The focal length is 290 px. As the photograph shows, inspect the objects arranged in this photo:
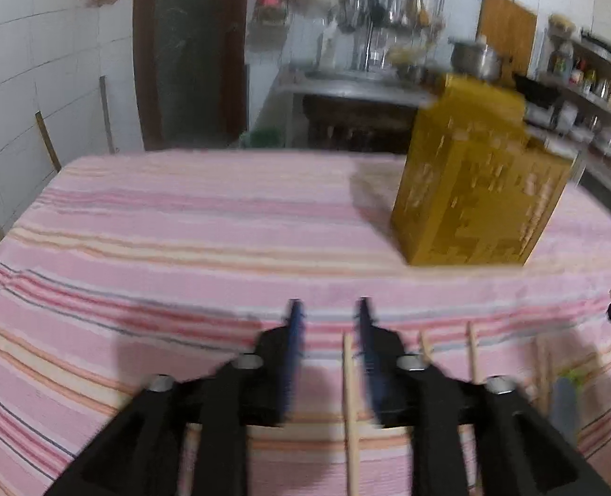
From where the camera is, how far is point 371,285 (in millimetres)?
232

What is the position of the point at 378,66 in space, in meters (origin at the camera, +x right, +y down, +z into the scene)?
(0.336, -0.874, 1.173)

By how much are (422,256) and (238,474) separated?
0.235 metres

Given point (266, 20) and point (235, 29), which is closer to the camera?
point (266, 20)

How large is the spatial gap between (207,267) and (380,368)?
187 mm

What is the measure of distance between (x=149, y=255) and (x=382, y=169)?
1.006 feet

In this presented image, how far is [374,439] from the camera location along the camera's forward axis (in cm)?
14.3

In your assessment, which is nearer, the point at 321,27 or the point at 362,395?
the point at 362,395

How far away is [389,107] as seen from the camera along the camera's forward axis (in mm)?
939

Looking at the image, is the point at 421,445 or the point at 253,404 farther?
the point at 253,404

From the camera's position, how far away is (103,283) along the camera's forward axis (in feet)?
0.682

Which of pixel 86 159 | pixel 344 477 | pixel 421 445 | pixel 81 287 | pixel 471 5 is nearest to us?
pixel 421 445

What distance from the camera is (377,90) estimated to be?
2.814ft

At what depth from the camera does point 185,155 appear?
0.377 meters

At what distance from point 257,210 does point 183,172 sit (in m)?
0.133

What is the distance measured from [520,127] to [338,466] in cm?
34.3

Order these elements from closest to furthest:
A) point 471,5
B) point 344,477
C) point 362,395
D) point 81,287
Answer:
point 344,477, point 362,395, point 81,287, point 471,5

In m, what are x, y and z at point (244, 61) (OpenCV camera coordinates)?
(-0.324, -0.917, 1.211)

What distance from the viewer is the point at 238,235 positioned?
265mm

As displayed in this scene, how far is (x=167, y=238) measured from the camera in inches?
10.01

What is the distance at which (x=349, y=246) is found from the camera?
0.868 feet

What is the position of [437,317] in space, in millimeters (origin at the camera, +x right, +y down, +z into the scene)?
(103, 56, 209)

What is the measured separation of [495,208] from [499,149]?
57 millimetres
